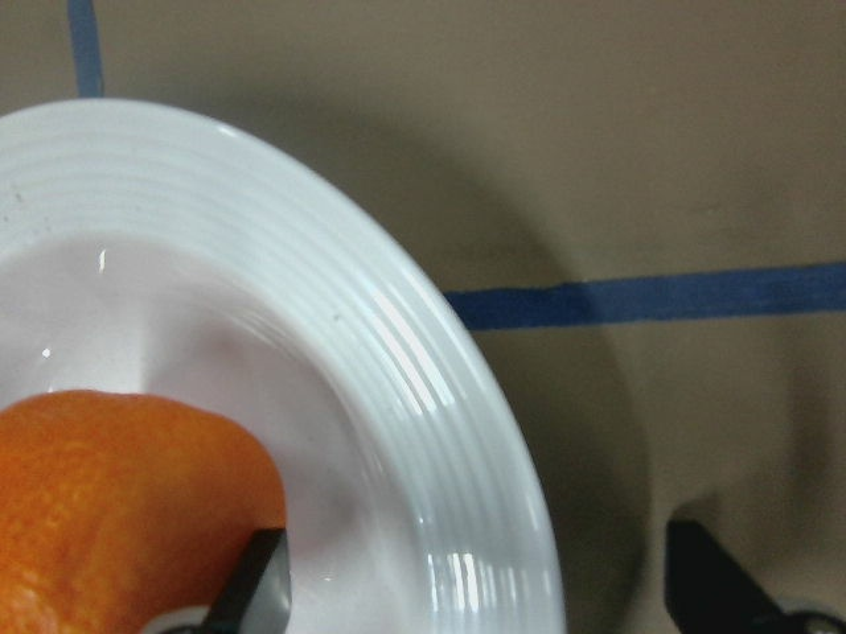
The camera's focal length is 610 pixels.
My fingers reach the white round plate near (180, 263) once I move 0.07 m left, 0.07 m up and 0.01 m back.
My fingers reach the orange once I move 0.07 m left, 0.03 m up and 0.04 m back.
